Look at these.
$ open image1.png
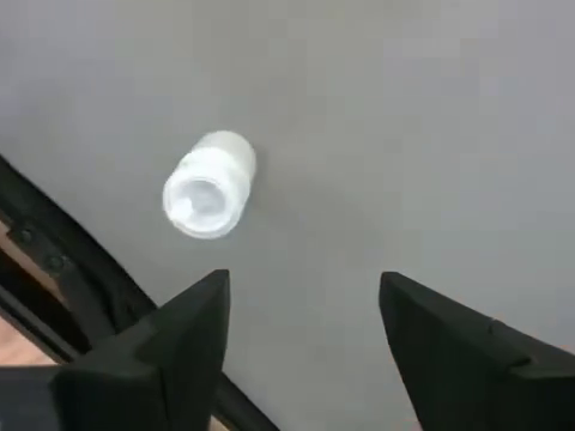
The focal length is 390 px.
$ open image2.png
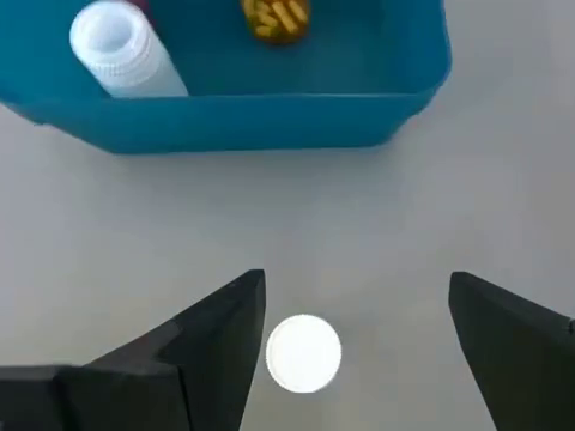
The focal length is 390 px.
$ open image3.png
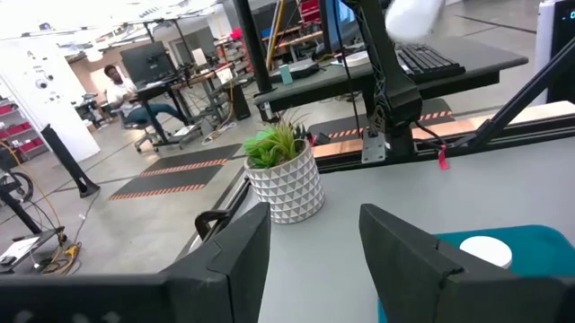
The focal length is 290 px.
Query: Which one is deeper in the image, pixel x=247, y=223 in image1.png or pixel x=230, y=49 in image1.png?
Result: Pixel x=247, y=223 in image1.png.
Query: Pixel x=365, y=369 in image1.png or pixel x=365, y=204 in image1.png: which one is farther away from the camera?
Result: Pixel x=365, y=369 in image1.png.
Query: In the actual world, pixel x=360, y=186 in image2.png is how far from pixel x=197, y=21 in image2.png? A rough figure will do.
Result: 14cm.
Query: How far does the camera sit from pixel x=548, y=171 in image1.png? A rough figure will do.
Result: 20cm.
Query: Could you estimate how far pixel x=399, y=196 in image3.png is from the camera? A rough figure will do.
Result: 51cm.
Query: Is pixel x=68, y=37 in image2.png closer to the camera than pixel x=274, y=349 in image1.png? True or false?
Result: True.
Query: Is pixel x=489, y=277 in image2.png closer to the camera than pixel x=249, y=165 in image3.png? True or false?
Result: True.
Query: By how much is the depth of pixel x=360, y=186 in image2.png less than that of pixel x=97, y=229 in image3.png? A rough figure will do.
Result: 242cm.
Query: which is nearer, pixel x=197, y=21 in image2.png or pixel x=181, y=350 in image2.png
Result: Pixel x=181, y=350 in image2.png.
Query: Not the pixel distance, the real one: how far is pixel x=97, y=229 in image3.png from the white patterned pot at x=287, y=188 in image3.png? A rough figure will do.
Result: 281cm.
